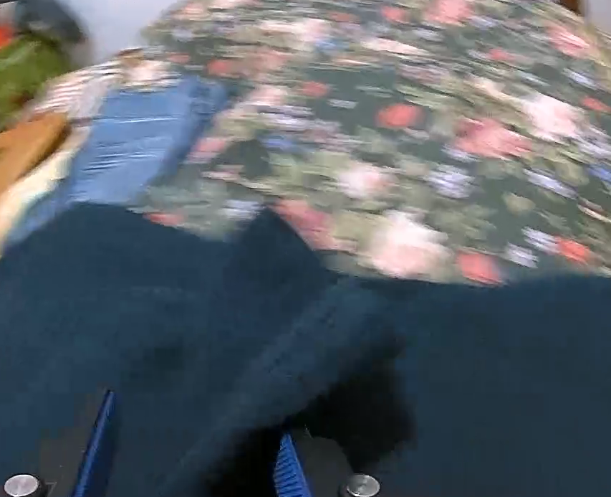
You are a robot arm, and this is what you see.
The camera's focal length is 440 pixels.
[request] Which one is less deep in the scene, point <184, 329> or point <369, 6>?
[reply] Point <184, 329>.
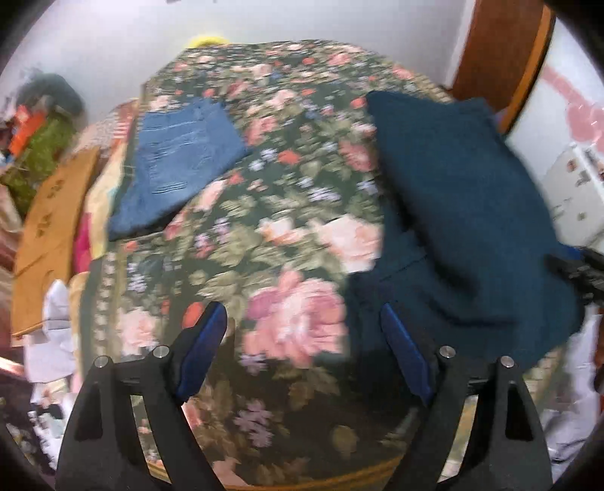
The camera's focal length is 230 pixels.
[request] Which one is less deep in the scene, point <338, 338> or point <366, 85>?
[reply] Point <338, 338>.
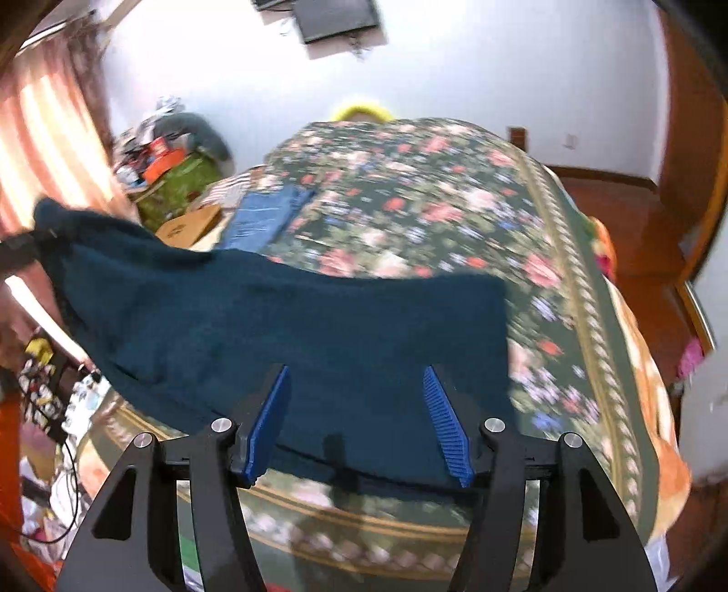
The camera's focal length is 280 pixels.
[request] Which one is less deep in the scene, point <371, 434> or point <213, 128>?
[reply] Point <371, 434>.
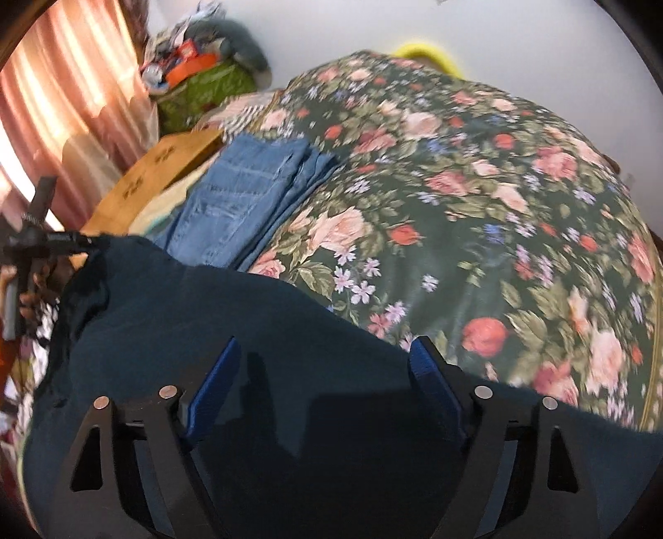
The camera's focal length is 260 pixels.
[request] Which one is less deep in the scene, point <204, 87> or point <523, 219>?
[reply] Point <523, 219>.
